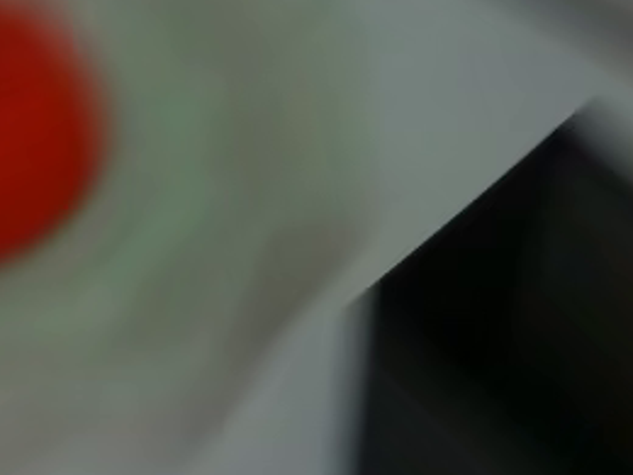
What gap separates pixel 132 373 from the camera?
0.417 metres

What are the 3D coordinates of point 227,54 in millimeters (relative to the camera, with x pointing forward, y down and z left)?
(465, -58, 28)

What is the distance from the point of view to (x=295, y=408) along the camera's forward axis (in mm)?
411

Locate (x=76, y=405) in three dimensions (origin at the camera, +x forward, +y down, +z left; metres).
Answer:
(0.412, 0.046, 0.066)

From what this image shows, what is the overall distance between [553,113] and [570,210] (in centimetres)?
12.1

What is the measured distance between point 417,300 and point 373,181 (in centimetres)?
11.9

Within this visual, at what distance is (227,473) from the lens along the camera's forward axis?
1.318ft

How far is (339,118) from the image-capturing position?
1.492ft

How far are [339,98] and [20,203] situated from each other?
0.104 metres

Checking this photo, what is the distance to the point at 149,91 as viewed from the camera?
46.1cm

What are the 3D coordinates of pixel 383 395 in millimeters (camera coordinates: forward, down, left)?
(330, 35, -15)

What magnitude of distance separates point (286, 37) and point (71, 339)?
0.118 meters

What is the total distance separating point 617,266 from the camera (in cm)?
34.3

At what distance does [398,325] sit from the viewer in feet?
1.052

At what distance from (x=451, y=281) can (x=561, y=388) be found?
6.7 cm

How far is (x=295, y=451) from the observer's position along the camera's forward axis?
405 mm

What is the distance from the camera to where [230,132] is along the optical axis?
0.453 metres
